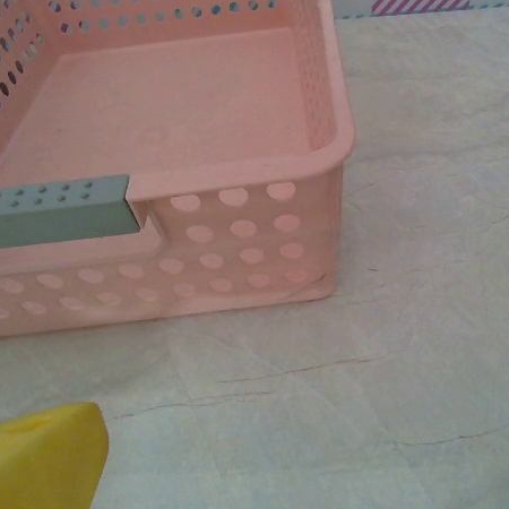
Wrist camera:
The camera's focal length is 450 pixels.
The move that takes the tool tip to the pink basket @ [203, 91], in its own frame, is 3 inches to the left, 2 inches up and 10 inches forward.
